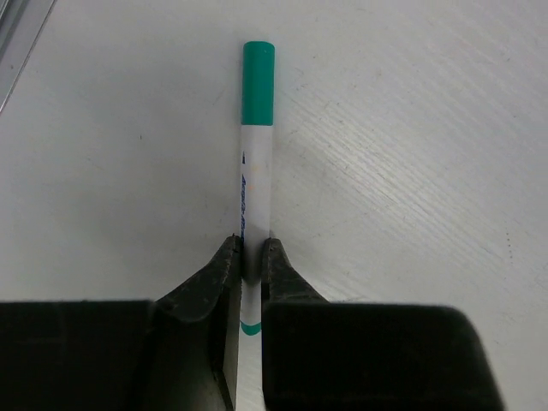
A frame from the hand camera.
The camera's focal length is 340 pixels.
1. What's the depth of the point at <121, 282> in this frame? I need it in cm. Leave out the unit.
15.3
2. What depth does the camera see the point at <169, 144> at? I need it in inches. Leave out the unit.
5.4
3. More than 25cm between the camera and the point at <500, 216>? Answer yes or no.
No.
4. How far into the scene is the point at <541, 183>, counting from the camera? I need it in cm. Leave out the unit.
14.6
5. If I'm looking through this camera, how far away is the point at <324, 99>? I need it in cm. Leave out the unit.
13.5
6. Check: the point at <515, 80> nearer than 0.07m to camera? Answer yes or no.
No.
